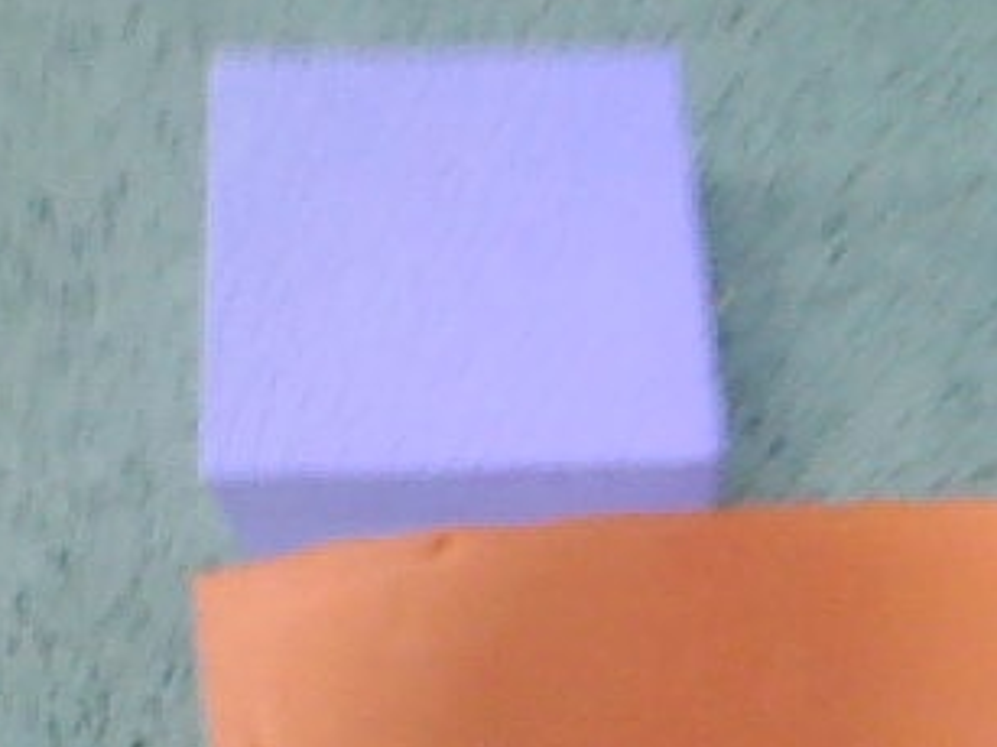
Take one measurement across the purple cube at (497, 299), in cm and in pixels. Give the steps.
True span ≈ 6.0 cm
Edge pixels: (207, 304), (707, 297)
Span in the image = √((707 − 207)² + (304 − 297)²) = 500 px
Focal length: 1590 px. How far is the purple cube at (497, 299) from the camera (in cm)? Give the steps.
Depth = focal length × true span / span in the image = 1590 × 6.0 / 500 = 19.1 cm
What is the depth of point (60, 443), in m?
0.25
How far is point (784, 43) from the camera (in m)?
0.28
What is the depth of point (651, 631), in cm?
9.1
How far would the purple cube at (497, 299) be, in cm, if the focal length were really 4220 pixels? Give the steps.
Depth = focal length × true span / span in the image = 4220 × 6.0 / 500 = 50.6 cm
